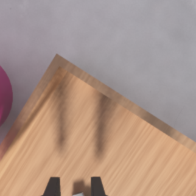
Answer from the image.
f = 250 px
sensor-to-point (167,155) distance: 169 millimetres.
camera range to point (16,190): 172 millimetres.
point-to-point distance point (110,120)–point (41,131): 48 millimetres.
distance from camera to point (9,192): 172 millimetres.
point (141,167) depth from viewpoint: 170 millimetres.
